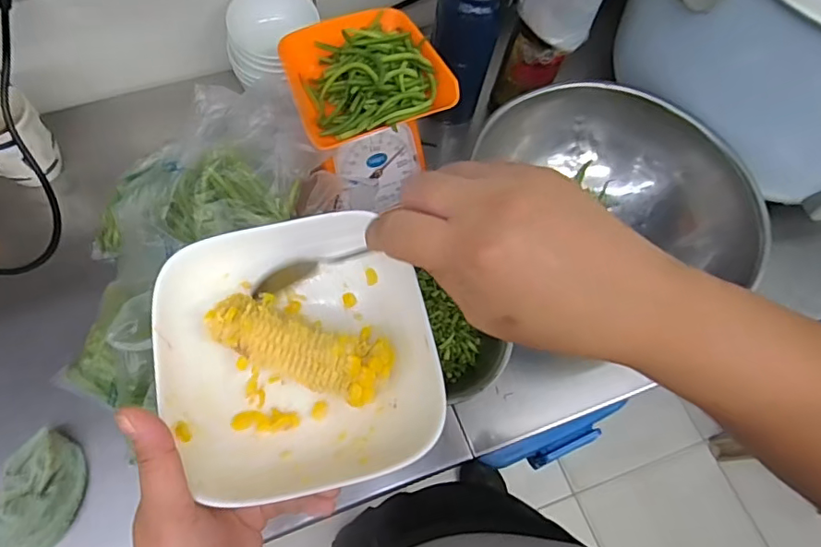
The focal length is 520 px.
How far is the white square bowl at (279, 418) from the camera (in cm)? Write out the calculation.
Edge pixels: (155, 398), (433, 333)
Actual size ≈ 16.6 cm
Size in the image = √((433 - 155)² + (398 - 333)²) = 285 px
Depth = focal length · actual size / size in the image = 520 · 16.6 / 285 = 30.3 cm
